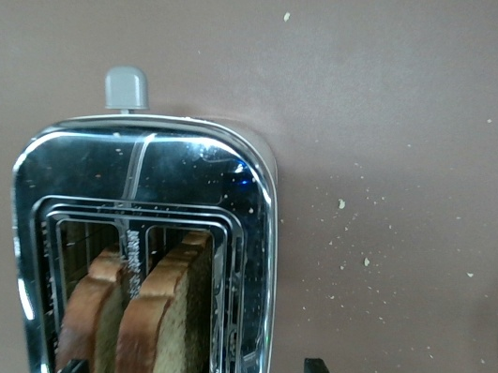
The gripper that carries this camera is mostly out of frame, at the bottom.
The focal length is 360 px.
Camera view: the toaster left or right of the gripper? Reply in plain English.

Measured against the claw, the toaster lies left.

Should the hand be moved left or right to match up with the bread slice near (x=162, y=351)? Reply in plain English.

In this image, the bread slice near (x=162, y=351) sits on the gripper's left.

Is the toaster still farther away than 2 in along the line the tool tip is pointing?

No

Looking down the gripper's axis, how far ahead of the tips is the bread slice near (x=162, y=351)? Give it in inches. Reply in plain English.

Measured along the approach axis, the fingertips are short of the bread slice near (x=162, y=351) by 0.7 in.

